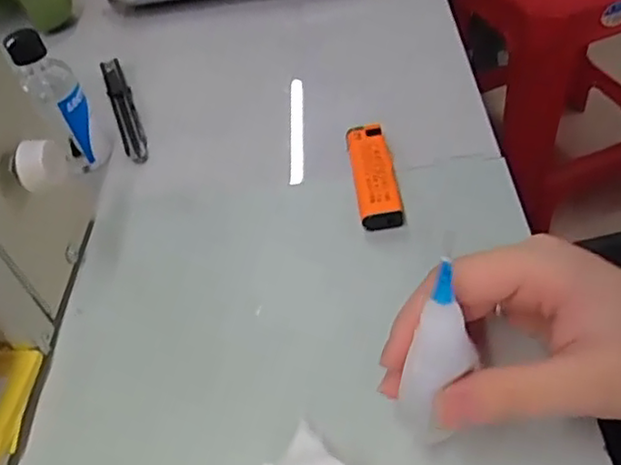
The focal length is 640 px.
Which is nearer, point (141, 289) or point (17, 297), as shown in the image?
point (17, 297)

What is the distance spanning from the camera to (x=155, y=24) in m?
0.541

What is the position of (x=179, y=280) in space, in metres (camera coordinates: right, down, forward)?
(-0.070, 0.026, 0.342)

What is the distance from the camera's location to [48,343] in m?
0.324

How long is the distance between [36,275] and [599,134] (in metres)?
1.442

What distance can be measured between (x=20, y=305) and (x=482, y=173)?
0.259m

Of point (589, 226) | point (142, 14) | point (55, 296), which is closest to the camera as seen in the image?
point (55, 296)

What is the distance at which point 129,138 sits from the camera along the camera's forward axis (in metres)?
0.432

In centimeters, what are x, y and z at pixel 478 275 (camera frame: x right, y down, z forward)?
(6.3, 1.6, 23.8)

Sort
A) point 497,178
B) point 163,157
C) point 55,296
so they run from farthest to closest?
point 163,157
point 497,178
point 55,296

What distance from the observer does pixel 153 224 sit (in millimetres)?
379

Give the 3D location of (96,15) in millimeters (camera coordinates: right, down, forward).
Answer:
(-193, -195, 574)

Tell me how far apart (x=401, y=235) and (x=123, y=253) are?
0.159m

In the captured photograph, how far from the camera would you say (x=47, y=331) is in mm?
325

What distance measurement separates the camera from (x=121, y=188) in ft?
1.344

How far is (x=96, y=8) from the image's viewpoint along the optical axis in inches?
22.86

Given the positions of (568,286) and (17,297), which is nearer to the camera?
(568,286)

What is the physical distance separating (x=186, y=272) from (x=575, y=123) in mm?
1318

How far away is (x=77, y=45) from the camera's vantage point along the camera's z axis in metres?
0.540

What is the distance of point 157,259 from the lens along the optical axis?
356mm

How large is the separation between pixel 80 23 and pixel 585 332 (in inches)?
20.06

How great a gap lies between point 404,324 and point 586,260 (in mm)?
75
